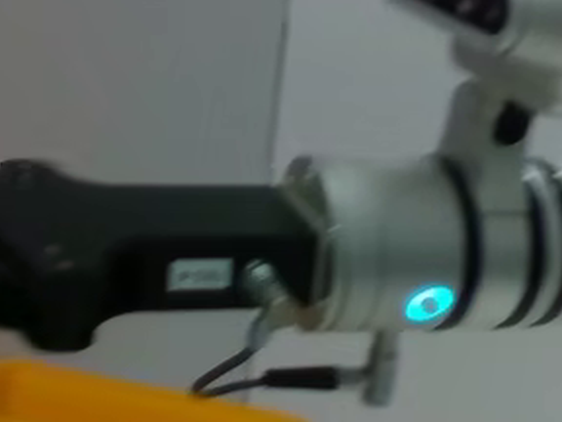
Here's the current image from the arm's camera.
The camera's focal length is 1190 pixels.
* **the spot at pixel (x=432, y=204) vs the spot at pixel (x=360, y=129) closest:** The spot at pixel (x=432, y=204)
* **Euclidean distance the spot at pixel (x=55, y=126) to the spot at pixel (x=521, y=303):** 0.349 m
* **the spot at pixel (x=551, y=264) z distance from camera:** 0.393 m
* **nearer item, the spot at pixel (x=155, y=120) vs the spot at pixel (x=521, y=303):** The spot at pixel (x=521, y=303)
